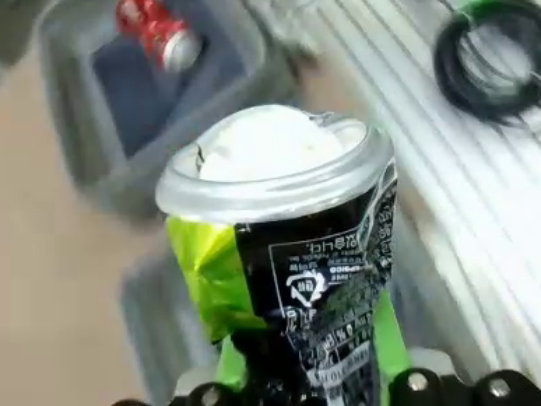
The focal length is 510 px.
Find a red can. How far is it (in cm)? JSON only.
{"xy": [168, 41], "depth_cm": 50.7}
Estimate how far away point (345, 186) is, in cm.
11.0
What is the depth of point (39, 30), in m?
0.538
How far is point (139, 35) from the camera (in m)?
0.540
